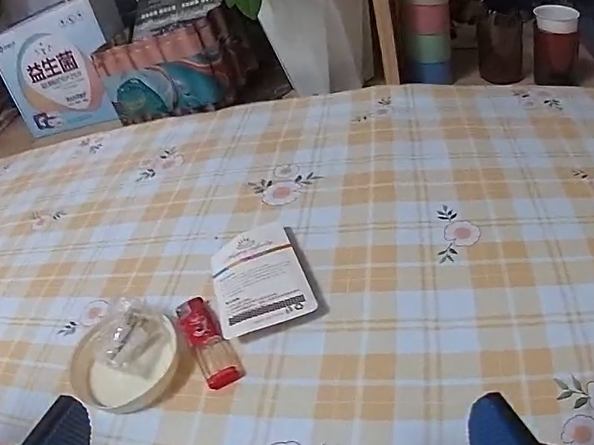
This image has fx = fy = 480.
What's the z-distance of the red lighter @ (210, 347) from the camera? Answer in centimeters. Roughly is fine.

34

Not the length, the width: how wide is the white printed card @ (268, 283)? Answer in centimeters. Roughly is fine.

7

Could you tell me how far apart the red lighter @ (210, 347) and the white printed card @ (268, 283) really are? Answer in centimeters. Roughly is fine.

6

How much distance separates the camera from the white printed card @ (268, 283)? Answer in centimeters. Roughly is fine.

36

